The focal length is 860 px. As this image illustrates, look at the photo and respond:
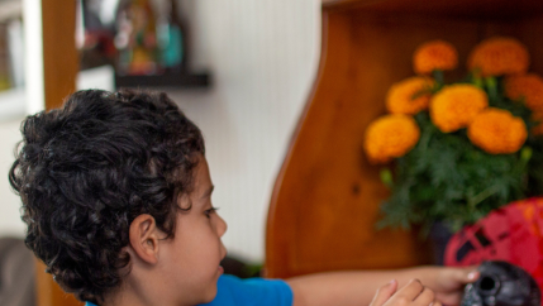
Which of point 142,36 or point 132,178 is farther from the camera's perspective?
point 142,36

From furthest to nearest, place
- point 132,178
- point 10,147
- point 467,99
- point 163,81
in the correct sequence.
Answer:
point 10,147 > point 163,81 > point 467,99 > point 132,178

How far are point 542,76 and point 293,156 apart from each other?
0.46 meters

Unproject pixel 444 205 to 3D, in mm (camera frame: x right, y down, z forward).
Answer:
(259, 78, 1268)

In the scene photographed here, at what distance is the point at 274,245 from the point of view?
1.29 meters

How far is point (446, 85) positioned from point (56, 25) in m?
0.95

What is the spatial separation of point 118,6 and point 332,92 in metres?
1.29

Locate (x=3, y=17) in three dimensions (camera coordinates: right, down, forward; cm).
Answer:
(-104, -53, 353)

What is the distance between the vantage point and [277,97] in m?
2.02

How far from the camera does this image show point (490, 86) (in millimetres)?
1300

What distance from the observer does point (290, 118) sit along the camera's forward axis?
197 cm

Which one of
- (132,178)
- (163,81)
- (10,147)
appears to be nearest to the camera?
(132,178)

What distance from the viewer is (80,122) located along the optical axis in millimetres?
895

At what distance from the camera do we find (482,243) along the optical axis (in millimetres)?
1227

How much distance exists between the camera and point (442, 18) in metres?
1.39

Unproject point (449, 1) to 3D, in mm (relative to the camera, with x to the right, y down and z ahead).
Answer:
(260, -221, 1251)

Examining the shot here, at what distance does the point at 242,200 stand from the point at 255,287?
105 centimetres

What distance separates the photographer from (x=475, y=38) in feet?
4.67

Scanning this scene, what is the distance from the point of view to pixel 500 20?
143 centimetres

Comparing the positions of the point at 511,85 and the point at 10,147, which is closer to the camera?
the point at 511,85

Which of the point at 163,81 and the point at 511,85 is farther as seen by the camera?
the point at 163,81

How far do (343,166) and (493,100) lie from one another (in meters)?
0.25

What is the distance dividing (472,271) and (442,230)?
0.59 ft
